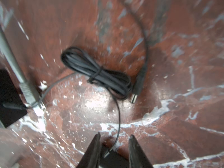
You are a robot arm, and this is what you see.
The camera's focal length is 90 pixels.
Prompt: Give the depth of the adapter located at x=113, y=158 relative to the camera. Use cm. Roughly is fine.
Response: 6

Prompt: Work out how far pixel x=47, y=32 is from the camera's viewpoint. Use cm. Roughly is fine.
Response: 9

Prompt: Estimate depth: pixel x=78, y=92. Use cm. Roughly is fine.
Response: 11

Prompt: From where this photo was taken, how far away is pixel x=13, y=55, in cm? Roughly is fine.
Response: 9

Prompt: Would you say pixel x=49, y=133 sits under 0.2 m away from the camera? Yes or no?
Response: Yes

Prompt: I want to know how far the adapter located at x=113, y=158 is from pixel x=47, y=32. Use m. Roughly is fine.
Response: 0.11

